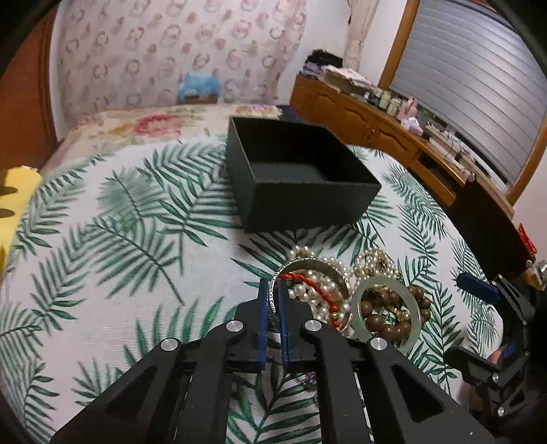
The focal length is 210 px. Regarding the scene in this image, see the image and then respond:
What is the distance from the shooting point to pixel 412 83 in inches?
45.49

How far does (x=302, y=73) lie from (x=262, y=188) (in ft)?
7.585

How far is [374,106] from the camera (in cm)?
138.2

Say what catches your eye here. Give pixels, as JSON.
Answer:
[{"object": "box", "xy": [301, 178]}]

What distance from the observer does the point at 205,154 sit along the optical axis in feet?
0.793

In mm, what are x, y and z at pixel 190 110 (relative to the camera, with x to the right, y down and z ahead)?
(-487, -718, 1012)

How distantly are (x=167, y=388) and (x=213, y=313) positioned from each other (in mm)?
84

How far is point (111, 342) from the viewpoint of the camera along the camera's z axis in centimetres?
9.4

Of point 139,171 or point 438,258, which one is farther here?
point 438,258

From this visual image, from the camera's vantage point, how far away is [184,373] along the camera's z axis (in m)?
0.061

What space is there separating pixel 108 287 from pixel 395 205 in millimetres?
354

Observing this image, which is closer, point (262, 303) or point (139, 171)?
point (262, 303)

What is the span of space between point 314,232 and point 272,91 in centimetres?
214.6

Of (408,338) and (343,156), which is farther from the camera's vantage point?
(343,156)

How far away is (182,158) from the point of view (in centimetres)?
22.8

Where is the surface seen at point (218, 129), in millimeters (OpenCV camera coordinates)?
(-267, -503, 916)

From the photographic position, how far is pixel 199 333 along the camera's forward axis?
0.119 m

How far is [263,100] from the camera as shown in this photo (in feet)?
6.019
